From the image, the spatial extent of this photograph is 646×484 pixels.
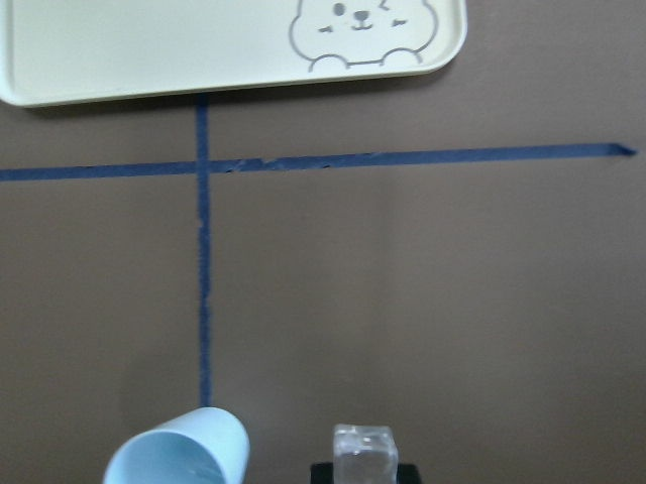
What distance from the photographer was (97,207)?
1.227 feet

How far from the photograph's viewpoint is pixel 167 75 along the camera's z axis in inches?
14.61

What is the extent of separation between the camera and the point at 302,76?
1.176 ft

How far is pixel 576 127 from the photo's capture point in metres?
0.341

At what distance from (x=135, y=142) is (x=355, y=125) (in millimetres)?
176

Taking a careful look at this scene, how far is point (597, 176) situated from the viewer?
0.338 metres

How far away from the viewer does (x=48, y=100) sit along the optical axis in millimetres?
371

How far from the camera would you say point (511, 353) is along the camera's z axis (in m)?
0.337

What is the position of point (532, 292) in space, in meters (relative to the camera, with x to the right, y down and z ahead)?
(0.151, 0.038, 0.338)

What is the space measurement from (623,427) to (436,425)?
129 millimetres

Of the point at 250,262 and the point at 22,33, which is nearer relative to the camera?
the point at 250,262

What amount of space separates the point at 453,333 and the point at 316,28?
0.254 meters

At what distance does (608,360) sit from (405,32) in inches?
11.10

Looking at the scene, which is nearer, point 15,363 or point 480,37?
point 480,37

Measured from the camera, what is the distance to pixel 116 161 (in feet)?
1.227

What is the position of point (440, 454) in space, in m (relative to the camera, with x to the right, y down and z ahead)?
(0.084, 0.155, 0.338)

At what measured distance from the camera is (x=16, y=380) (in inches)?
14.70

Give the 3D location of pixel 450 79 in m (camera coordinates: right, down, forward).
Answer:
(0.095, -0.122, 0.351)

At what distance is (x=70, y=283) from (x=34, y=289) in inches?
1.21

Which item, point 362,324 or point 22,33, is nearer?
point 362,324

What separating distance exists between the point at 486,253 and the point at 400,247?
0.062m
